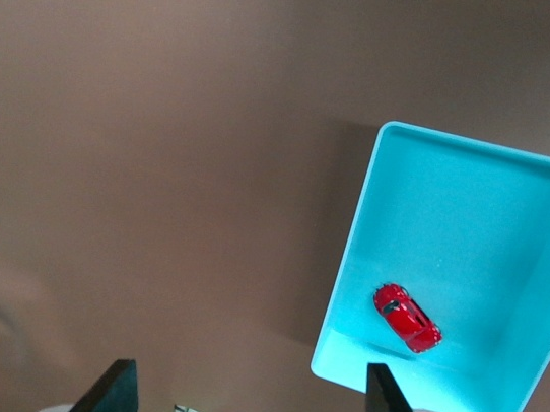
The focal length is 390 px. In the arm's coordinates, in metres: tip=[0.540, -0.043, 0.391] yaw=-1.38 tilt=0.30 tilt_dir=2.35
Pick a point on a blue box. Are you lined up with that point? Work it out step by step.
Blue box: at (486, 229)
Where the gripper would land: (342, 195)
Gap right in the picture ≈ 0.176 m
Gap up in the picture ≈ -0.031 m
Picture right, in the arm's axes = (cos(yaw), sin(yaw)) = (cos(-1.38), sin(-1.38)) = (0.190, -0.982)
Picture up, in the arm's axes = (-sin(yaw), cos(yaw)) = (0.982, 0.190)
Move = gap right × picture right + gap up × picture up = 0.176 × (0.190, -0.982) + (-0.031) × (0.982, 0.190) = (0.003, -0.179) m
Goal = tip + move = (0.540, -0.043) + (0.003, -0.179) = (0.543, -0.222) m
Length of the move = √(0.003² + (-0.179)²) = 0.179 m
Lined up (within 0.02 m)? 0.179 ≥ 0.02, so no
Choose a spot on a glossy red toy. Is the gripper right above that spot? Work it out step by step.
Glossy red toy: at (403, 314)
Where the gripper would land: (342, 195)
Gap right in the picture ≈ 0.085 m
Gap up in the picture ≈ -0.136 m
Picture right, in the arm's axes = (cos(yaw), sin(yaw)) = (cos(-1.38), sin(-1.38)) = (0.190, -0.982)
Picture up, in the arm's axes = (-sin(yaw), cos(yaw)) = (0.982, 0.190)
Move = gap right × picture right + gap up × picture up = 0.085 × (0.190, -0.982) + (-0.136) × (0.982, 0.190) = (-0.117, -0.109) m
Goal = tip + move = (0.540, -0.043) + (-0.117, -0.109) = (0.423, -0.152) m
Length of the move = √((-0.117)² + (-0.109)²) = 0.160 m
Lined up (within 0.02 m)? 0.160 ≥ 0.02, so no
